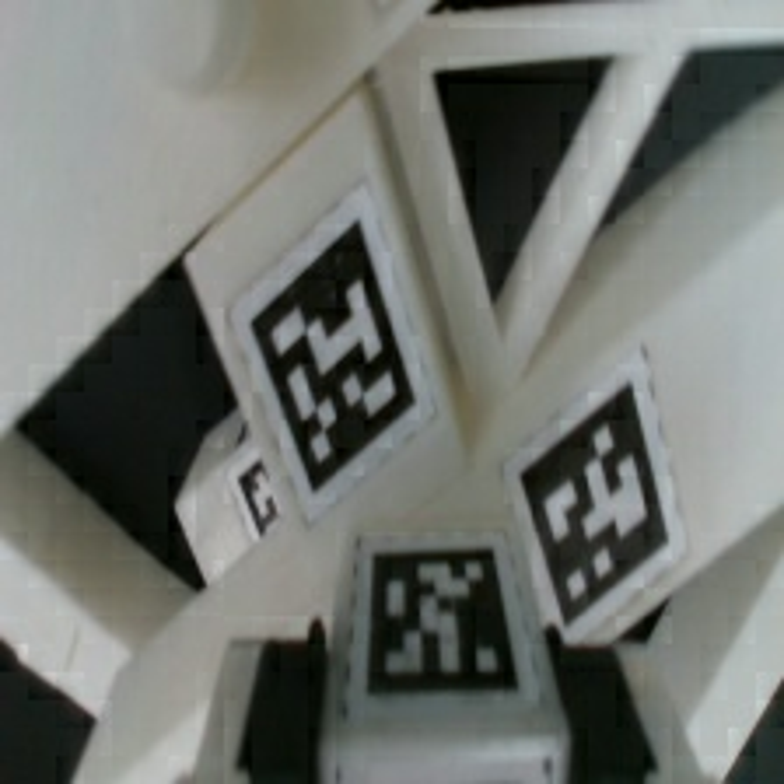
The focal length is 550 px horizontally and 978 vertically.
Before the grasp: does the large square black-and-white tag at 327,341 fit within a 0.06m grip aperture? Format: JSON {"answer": true}
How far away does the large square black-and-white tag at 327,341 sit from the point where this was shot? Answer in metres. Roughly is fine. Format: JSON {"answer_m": 0.10}
